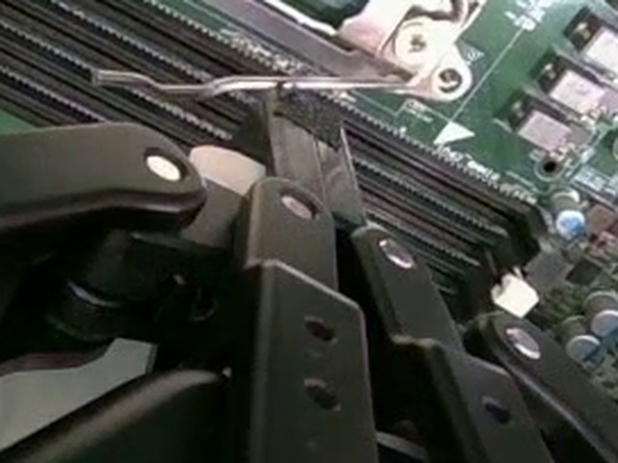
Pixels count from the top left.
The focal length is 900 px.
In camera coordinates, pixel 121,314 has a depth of 10.9 cm.
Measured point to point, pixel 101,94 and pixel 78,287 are 9.3 cm apart.
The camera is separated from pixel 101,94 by 19.0 cm.
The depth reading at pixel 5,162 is 9.6 cm.
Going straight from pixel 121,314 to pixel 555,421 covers 5.4 cm.
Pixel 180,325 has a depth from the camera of 11.3 cm.
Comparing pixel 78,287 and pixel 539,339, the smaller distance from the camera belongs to pixel 78,287.
